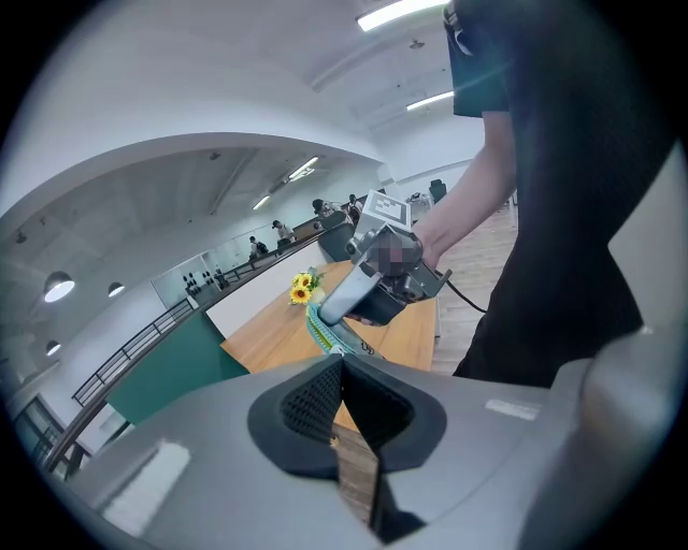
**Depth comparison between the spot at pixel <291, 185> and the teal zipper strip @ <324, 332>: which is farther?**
spot at pixel <291, 185>

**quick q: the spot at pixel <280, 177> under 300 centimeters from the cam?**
No.

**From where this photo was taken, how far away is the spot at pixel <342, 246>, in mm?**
1602

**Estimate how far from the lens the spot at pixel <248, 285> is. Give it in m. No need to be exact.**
0.96

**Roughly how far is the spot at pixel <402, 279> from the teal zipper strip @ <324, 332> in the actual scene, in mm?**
116

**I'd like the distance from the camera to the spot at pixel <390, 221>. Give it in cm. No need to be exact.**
19

